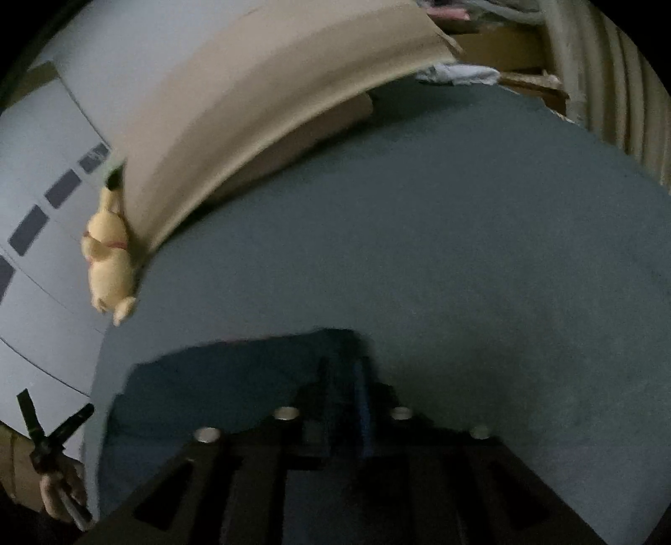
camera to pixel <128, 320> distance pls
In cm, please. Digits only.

51.2

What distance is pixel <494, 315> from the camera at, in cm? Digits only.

20.9

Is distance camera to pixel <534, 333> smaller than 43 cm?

Yes.

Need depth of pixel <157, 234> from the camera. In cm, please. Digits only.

57.7

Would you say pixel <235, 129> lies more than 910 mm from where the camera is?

No.

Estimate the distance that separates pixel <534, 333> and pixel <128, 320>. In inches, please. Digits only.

31.8

